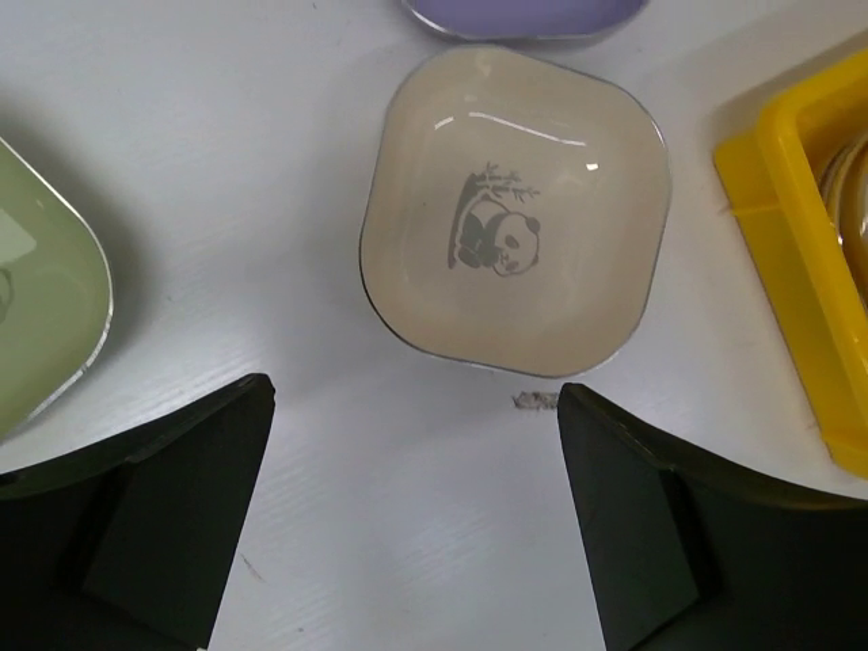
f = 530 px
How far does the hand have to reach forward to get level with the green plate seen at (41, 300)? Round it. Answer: ~0.08 m
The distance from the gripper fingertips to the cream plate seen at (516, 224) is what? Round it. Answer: ~0.16 m
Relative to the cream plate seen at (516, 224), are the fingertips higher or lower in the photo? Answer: lower
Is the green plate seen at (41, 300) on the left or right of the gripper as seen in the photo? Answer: left
